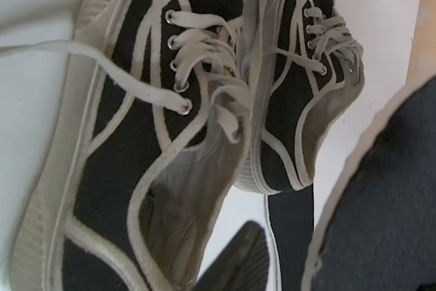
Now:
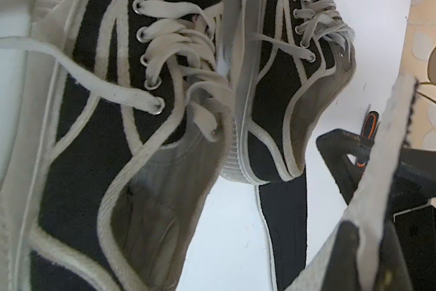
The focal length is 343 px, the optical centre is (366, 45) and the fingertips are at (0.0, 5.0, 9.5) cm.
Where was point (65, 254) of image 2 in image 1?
[97, 243]
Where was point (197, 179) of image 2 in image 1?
[215, 182]
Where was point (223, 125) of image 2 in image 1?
[243, 127]
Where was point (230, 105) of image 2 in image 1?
[250, 109]
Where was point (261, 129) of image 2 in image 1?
[275, 138]
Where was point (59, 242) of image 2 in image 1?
[91, 231]
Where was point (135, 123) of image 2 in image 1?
[165, 121]
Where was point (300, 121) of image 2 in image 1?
[310, 134]
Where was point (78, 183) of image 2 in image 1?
[112, 176]
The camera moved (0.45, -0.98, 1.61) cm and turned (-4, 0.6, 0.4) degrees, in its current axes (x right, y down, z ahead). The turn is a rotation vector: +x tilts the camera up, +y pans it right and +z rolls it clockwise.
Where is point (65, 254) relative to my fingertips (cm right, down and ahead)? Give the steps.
In image 1: (97, 243)
Lens distortion: small
Without the rotation = (97, 243) rotated by (4, -0.6, -0.4) degrees = (103, 215)
Disparity in y = 215 - 254 = -39 px
Pixels from centre = 215 - 45 = 170 px
Depth = (focal length × move down - pixels from centre × move ahead) / disparity = (343 × (-0.98) - 170 × 1.61) / (-39) = (-336.14 - 273.7) / (-39) = -609.84 / (-39) = 15.6 cm
Right of the camera ≈ -13.8 cm
Down from the camera ≈ 8.9 cm
From the fingertips = (right, down, depth) - fingertips = (-13.8, 8.9, 15.6) - (0.0, 5.0, 9.5) = (-13.8, 3.9, 6.1) cm
Between the fingers? no
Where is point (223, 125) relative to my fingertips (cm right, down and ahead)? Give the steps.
In image 1: (243, 127)
Lens distortion: small
Without the rotation = (243, 127) rotated by (4, -0.6, -0.4) degrees = (241, 103)
Disparity in y = 103 - 125 = -22 px
Pixels from centre = 103 - 45 = 58 px
Depth = (focal length × move down - pixels from centre × move ahead) / disparity = (343 × (-0.98) - 58 × 1.61) / (-22) = (-336.14 - 93.38) / (-22) = -429.52 / (-22) = 19.5 cm
Right of the camera ≈ -8.1 cm
Down from the camera ≈ 4.2 cm
From the fingertips = (right, down, depth) - fingertips = (-8.1, 4.2, 19.5) - (0.0, 5.0, 9.5) = (-8.1, -0.8, 10.0) cm
Between the fingers? no
